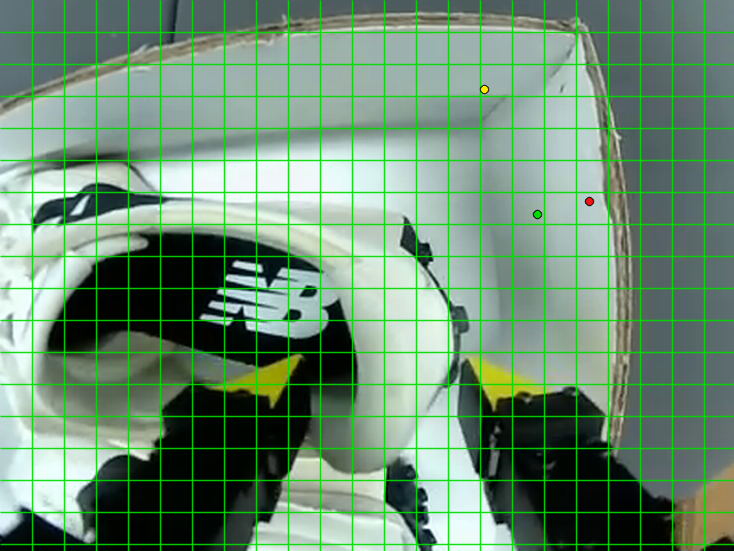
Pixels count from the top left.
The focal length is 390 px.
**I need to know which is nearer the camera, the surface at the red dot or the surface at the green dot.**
surface at the red dot

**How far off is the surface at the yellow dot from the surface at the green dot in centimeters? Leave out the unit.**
5.1

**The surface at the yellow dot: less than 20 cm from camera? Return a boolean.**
true

